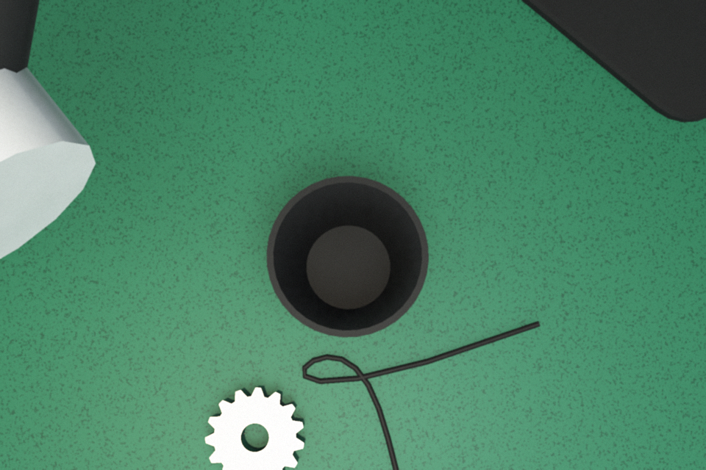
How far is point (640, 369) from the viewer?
1.418ft

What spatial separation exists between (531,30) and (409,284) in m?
0.17

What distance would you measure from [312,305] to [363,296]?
0.04 meters

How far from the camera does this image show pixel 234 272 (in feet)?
1.44

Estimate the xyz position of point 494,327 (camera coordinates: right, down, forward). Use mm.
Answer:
(75, 49, 435)

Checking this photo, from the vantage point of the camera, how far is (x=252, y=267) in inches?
17.24

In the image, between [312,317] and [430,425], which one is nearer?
[312,317]

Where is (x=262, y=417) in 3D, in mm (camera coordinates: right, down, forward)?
(-45, 92, 413)

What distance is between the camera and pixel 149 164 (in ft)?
1.46

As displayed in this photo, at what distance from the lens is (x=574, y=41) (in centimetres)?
44.7

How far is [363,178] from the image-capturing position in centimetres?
36.7

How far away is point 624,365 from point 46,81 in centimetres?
34.7

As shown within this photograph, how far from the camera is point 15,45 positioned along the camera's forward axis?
0.596 ft

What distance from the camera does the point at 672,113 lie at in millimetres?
438

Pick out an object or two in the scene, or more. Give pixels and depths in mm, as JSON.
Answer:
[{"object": "cup", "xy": [347, 256], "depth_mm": 435}]

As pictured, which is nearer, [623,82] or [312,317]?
[312,317]

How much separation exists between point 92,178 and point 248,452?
0.17 meters
